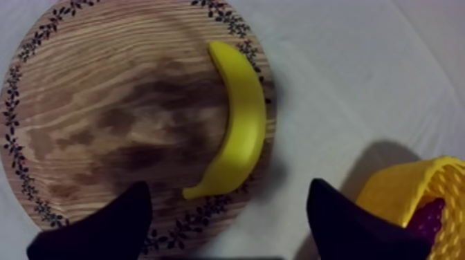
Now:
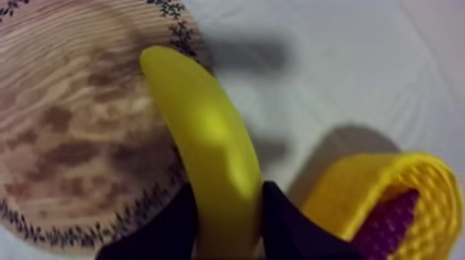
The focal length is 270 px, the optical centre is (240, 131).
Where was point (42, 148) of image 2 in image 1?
[98, 150]
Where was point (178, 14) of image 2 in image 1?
[244, 34]
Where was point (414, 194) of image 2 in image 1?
[440, 202]
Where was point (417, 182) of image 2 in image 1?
[443, 190]
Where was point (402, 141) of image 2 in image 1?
[426, 156]
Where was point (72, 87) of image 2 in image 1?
[136, 91]
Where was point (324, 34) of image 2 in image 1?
[363, 61]
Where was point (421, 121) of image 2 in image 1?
[441, 139]
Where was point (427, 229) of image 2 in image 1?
[453, 235]
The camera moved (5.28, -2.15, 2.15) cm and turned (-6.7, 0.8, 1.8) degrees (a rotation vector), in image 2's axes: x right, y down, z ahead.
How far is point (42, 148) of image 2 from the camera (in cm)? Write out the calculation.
In image 1: (98, 150)
Lens distortion: too large to triangulate
Depth ≈ 20.9 cm
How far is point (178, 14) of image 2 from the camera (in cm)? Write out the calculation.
In image 1: (244, 34)
Lens distortion: too large to triangulate
Depth ≈ 22.1 cm
